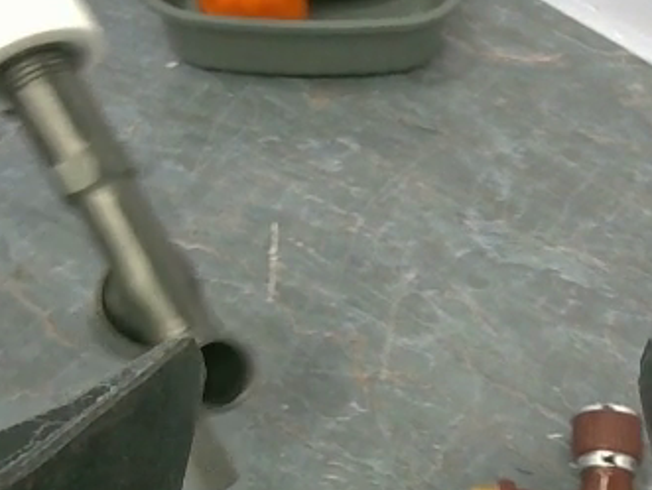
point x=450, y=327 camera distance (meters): 0.467
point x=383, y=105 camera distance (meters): 0.613
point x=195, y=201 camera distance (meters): 0.545
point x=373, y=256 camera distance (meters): 0.507
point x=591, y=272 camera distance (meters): 0.492
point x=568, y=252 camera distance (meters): 0.505
